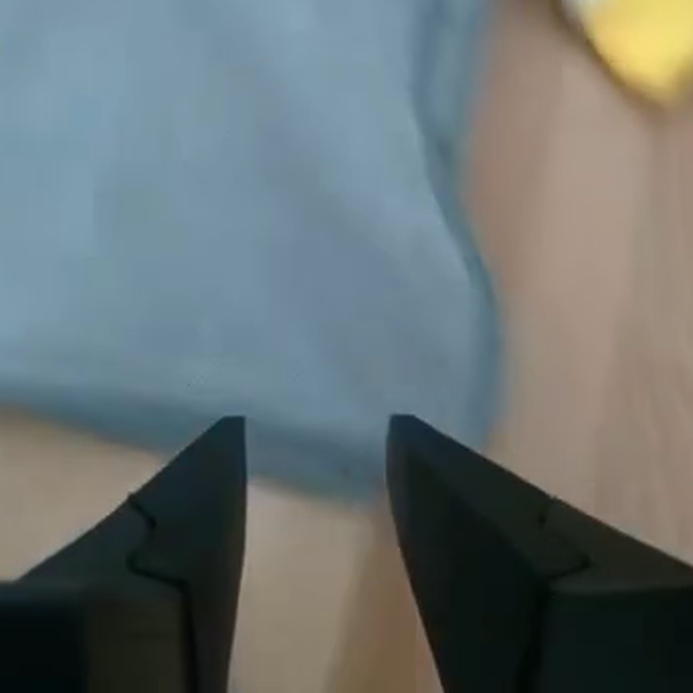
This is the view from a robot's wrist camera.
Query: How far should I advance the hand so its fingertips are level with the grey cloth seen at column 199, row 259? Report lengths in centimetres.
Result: 7.6
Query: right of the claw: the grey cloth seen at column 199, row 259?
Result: No.
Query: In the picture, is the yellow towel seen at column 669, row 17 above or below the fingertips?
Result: Above.
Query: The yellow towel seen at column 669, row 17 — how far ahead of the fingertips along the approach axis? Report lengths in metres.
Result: 0.094
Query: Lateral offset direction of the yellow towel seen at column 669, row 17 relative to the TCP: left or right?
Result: right
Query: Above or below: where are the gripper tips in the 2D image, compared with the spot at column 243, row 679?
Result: Above.
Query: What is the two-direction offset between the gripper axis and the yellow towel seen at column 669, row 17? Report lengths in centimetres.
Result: right: 9.8; up: 7.6
